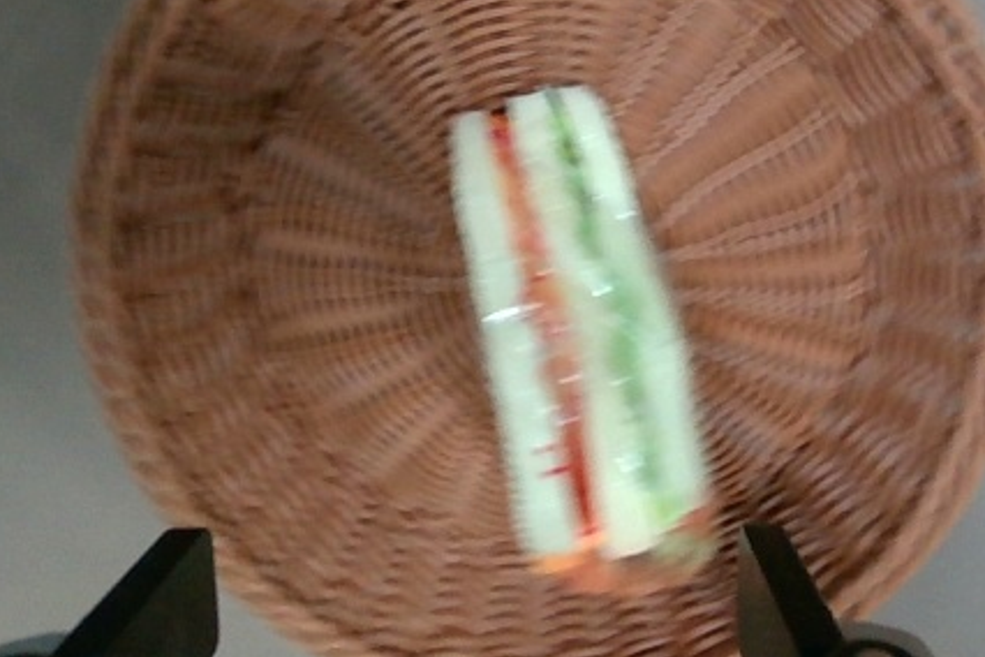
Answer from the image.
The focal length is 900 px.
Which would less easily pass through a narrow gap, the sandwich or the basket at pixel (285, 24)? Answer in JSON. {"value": "the basket"}
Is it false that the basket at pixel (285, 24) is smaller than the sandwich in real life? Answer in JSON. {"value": "yes"}
